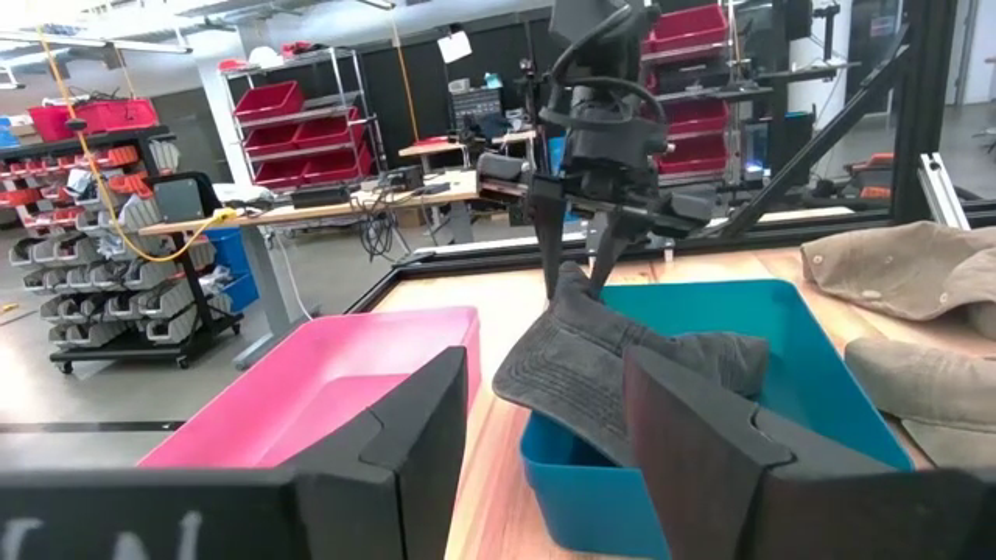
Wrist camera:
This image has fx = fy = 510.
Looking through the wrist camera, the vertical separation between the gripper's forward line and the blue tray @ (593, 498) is 14.8 cm down.
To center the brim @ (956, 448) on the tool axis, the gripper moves 26.2 cm right and 14.0 cm down.
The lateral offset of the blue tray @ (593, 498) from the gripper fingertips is 3.9 cm right.
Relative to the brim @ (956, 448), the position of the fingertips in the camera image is higher.
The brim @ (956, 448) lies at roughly 30.0 cm from the camera.
